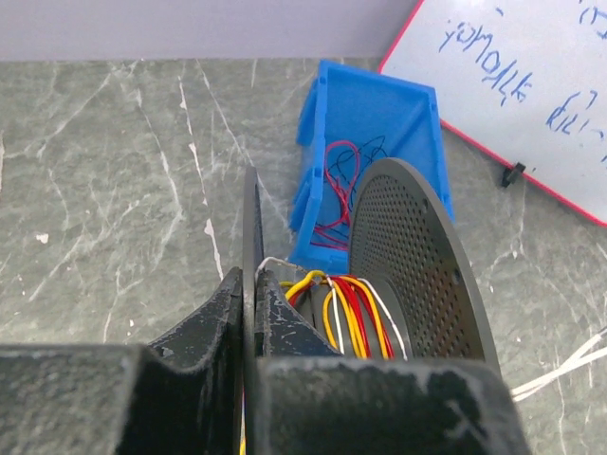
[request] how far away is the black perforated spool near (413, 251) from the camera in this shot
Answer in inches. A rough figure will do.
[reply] 6 inches
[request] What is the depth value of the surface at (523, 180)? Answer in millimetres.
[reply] 662 millimetres
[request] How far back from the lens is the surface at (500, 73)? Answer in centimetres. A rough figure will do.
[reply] 60 centimetres
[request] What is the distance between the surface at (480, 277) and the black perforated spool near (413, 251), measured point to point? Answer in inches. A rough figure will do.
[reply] 17 inches
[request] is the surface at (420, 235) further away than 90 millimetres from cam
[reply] Yes
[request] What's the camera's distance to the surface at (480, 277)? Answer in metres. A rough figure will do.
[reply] 0.55 metres
